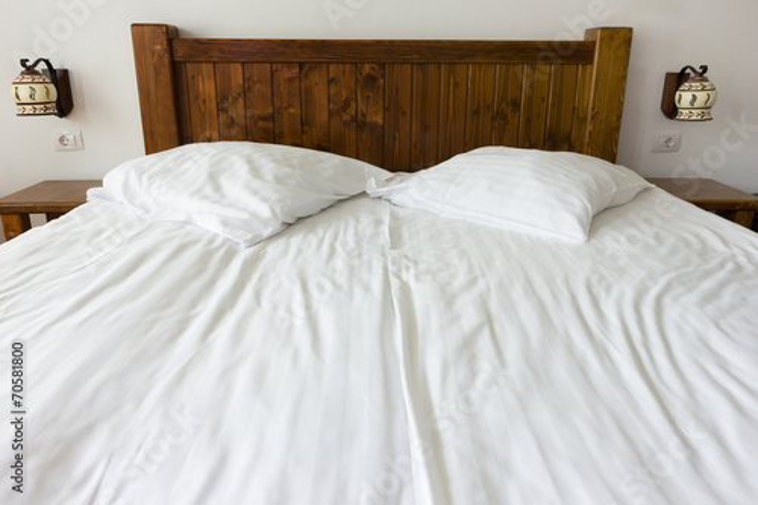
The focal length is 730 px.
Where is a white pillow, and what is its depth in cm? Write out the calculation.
Location: (238, 185)
Endpoints: (93, 194), (387, 176)
Apparent size = sqrt((387 - 93)^2 + (194 - 176)^2) = 295 px
Physical size: about 78.7 cm
Depth = focal length * physical size / apparent size = 730 * 78.7 / 295 = 194.7 cm
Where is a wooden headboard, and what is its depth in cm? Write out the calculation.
Location: (382, 93)
Endpoints: (141, 88), (623, 93)
Apparent size = sqrt((623 - 141)^2 + (93 - 88)^2) = 482 px
Physical size: about 154.2 cm
Depth = focal length * physical size / apparent size = 730 * 154.2 / 482 = 233.5 cm
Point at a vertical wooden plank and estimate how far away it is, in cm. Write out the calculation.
Location: (607, 90)
Endpoints: (602, 158), (613, 29)
Apparent size = sqrt((613 - 602)^2 + (158 - 29)^2) = 129 px
Physical size: about 41.3 cm
Depth = focal length * physical size / apparent size = 730 * 41.3 / 129 = 233.7 cm
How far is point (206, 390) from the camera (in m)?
1.268
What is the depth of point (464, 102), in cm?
234.5
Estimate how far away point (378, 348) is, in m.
1.352
